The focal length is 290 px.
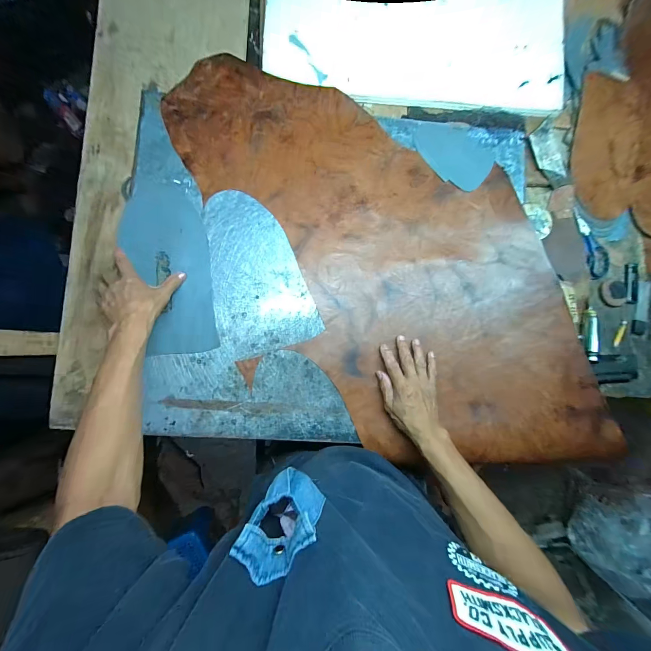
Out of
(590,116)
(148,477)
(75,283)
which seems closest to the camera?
(75,283)

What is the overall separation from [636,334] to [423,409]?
50.1 centimetres

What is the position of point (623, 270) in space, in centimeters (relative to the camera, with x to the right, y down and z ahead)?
(60.9, -11.2, 59.9)

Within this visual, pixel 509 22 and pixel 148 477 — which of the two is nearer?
pixel 509 22

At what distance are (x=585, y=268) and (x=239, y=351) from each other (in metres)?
0.70

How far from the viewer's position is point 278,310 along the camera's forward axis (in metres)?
0.53

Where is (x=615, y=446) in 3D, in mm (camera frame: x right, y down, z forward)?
(510, 213, 515)

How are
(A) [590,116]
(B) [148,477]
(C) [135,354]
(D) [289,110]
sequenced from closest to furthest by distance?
1. (C) [135,354]
2. (D) [289,110]
3. (A) [590,116]
4. (B) [148,477]

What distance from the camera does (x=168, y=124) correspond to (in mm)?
547

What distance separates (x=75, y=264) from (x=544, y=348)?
33.41 inches

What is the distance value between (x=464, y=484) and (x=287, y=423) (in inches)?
11.29

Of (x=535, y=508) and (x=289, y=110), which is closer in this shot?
(x=289, y=110)

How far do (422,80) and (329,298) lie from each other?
0.48m

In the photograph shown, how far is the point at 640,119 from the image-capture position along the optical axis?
0.60 metres

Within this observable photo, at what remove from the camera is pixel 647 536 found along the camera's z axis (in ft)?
3.81

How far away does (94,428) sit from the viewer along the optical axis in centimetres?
33.2

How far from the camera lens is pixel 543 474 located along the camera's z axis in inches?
55.98

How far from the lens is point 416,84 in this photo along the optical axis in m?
0.58

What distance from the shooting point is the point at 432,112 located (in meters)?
0.60

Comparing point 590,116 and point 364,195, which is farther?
point 590,116

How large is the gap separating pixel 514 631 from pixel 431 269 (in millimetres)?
478

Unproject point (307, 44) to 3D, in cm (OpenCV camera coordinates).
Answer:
(-3.5, -55.6, 58.0)

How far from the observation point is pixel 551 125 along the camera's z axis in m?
0.60
